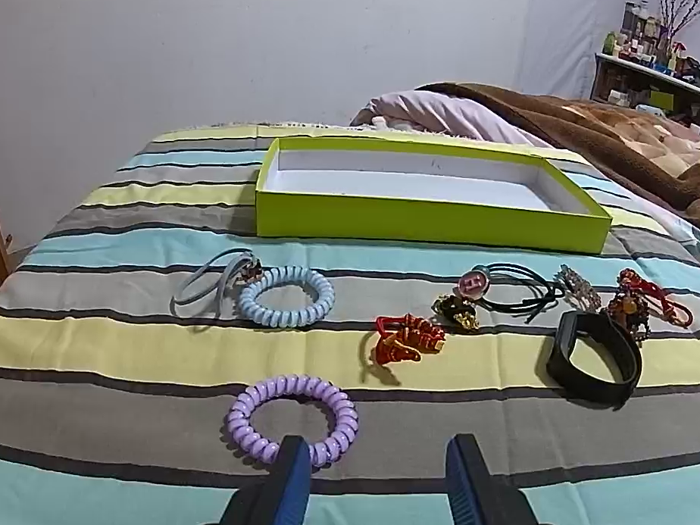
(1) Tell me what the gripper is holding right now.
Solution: Nothing
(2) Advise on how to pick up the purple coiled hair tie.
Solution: Pinch one side of the ring gently and lift it straight up, since it is soft and stretchy.
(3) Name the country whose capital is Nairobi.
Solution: Nairobi is the capital of Kenya.
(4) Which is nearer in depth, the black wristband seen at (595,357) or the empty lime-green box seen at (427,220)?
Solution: black wristband
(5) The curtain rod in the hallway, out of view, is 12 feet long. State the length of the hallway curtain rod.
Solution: 12 feet
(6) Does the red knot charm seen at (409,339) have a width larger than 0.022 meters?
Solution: Yes.
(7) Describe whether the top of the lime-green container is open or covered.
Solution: It is open, with no lid on it.
